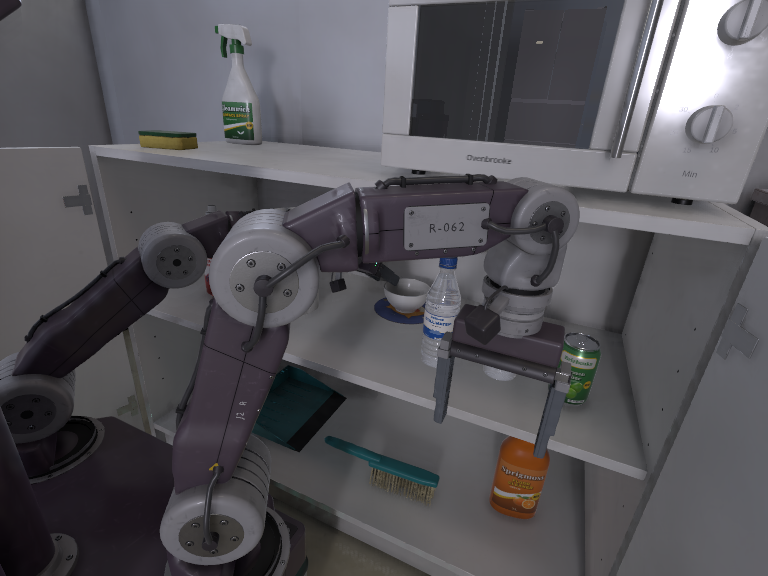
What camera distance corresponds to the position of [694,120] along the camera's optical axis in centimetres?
44.0

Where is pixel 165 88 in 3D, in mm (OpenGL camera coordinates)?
(-710, 648, -1307)

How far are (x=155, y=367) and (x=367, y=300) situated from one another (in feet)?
1.902

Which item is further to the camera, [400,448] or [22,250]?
[400,448]

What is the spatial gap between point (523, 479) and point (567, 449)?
272 millimetres

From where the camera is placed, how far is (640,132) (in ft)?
1.578

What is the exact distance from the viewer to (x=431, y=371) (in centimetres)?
75.9

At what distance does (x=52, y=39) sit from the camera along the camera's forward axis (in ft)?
4.167

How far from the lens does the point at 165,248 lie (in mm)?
592

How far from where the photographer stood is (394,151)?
0.616 meters

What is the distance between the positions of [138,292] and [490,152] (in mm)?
554

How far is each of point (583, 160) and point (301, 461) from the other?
88.2 centimetres

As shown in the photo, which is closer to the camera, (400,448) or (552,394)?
(552,394)

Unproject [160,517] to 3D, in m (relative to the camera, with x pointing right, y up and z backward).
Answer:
(-0.302, -0.311, -0.544)

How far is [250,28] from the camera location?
1.112 meters

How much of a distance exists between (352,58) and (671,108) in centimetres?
79.0

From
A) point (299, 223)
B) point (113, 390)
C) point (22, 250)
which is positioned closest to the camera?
point (299, 223)

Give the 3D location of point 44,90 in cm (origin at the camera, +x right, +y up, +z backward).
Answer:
(-107.9, 62.8, -127.9)

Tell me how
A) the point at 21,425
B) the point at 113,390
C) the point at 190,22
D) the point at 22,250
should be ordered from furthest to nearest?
the point at 190,22 > the point at 113,390 > the point at 22,250 > the point at 21,425

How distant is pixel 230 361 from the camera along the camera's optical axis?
0.364m

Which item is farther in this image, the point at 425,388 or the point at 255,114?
the point at 255,114

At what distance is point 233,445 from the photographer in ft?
1.299

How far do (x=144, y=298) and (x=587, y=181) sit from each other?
65.3 cm
